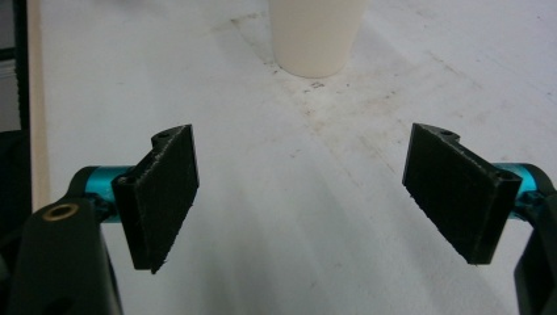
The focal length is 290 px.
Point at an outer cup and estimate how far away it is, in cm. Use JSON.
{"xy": [314, 24], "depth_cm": 16.5}
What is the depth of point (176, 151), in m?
0.090
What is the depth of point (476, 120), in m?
0.178
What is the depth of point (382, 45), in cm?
22.1
